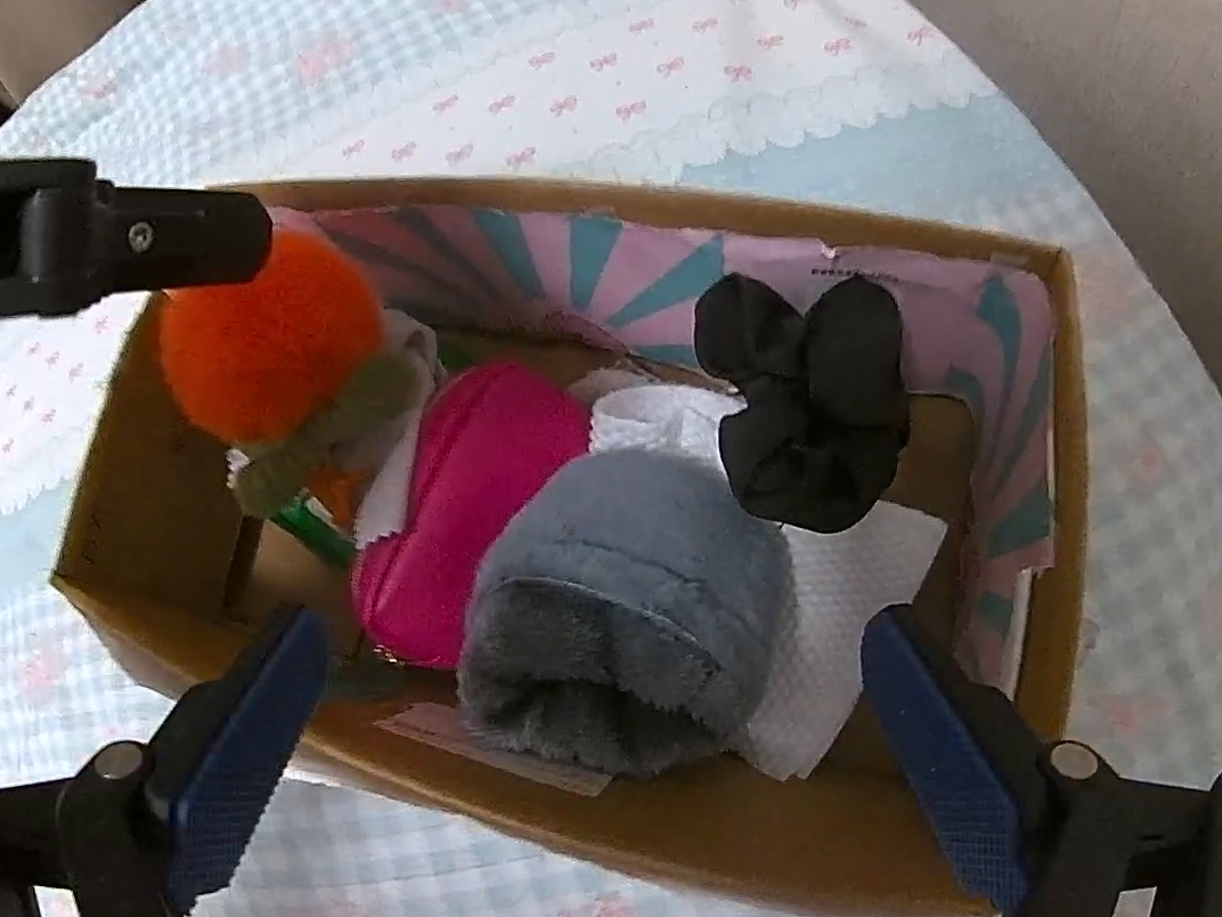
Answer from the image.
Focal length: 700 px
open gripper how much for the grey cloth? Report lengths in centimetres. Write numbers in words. eight centimetres
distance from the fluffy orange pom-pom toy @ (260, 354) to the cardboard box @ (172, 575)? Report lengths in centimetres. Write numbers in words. thirteen centimetres
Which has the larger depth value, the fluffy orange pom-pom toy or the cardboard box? the cardboard box
